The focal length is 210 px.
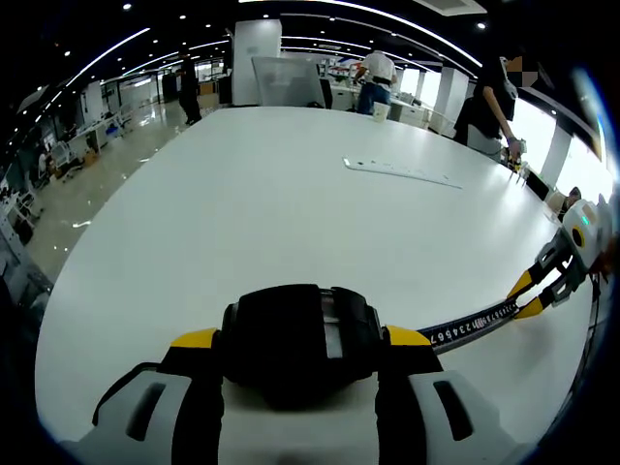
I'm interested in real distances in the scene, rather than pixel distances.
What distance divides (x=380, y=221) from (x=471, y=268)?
150 millimetres

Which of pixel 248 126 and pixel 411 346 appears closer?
pixel 411 346

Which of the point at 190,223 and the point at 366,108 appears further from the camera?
the point at 366,108

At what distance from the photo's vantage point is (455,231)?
258 mm

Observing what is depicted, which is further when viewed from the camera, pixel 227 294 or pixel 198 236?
pixel 198 236

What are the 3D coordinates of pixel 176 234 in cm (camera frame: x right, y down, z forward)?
(-15.7, 0.3, 21.3)

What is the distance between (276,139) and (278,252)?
0.351m

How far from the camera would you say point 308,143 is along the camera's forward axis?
1.442 ft

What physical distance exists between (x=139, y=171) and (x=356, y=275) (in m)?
0.490

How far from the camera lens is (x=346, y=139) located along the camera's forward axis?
0.496 m

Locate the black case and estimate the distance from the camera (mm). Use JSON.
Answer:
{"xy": [301, 334], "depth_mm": 70}

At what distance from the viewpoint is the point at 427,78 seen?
12.371 feet

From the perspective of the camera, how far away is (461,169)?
0.497m

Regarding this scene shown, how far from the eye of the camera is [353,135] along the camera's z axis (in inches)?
20.90

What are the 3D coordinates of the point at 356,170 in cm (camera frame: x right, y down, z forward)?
(9.7, -11.7, 36.0)

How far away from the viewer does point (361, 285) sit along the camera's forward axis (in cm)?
18.5

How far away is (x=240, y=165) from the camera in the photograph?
34.3cm

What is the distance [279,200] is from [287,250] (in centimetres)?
8.9
